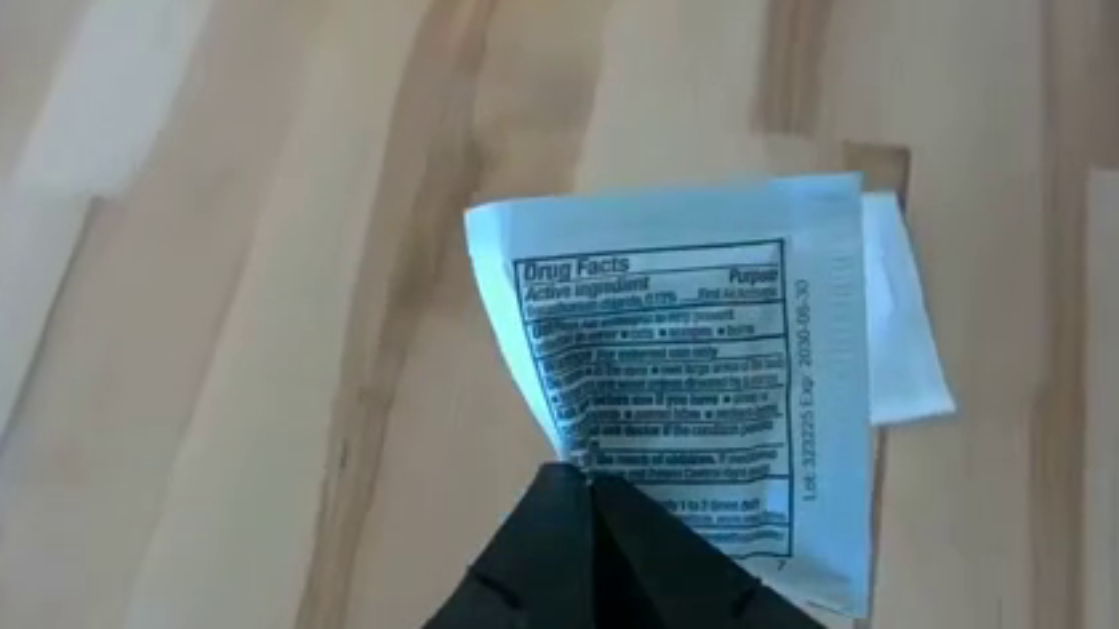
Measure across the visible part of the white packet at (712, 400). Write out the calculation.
Physical size ≈ 4.2 cm
Edge pixels: (532, 407), (868, 394)
Size in pixels = √((868 - 532)² + (407 - 394)²) = 336 px
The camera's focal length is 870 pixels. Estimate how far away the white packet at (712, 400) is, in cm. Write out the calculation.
Distance from the camera = focal length · physical size / size in pixels = 870 · 4.2 / 336 = 10.9 cm
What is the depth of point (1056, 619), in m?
0.186
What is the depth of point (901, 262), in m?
0.219
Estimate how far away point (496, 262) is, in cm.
10.5
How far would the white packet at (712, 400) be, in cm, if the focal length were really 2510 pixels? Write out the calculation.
Distance from the camera = focal length · physical size / size in pixels = 2510 · 4.2 / 336 = 31.4 cm
